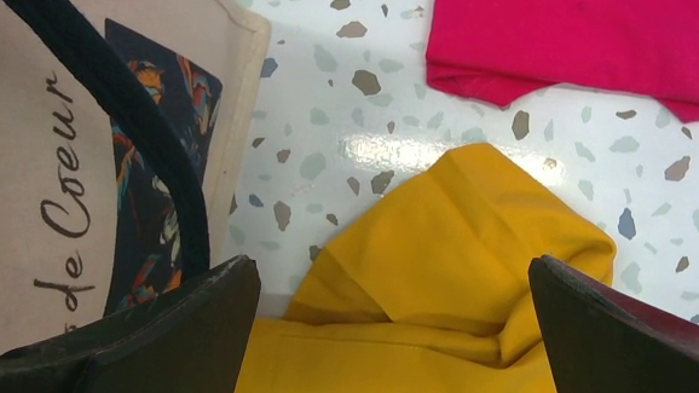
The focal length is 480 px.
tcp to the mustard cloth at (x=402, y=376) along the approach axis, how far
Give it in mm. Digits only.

25

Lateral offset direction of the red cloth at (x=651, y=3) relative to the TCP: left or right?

right

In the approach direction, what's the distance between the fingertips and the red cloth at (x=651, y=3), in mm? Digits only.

227

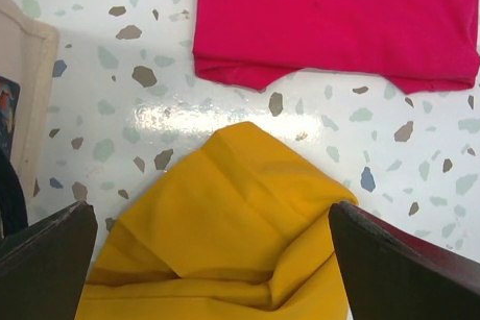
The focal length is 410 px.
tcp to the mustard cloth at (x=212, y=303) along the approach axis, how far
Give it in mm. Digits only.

28

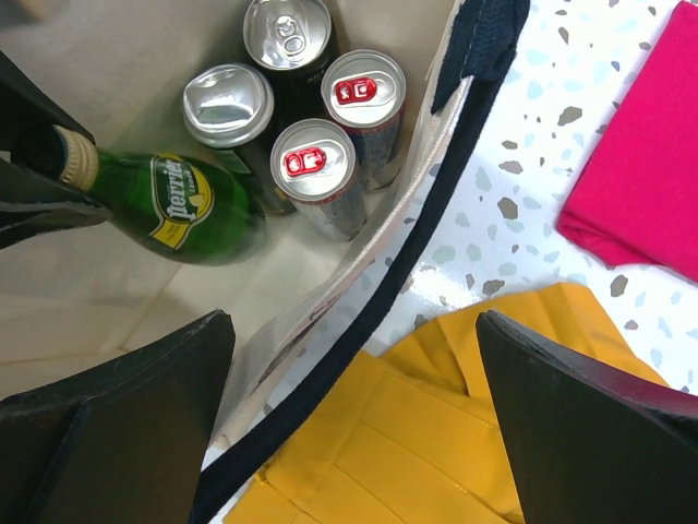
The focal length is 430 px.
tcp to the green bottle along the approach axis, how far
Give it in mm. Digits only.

93

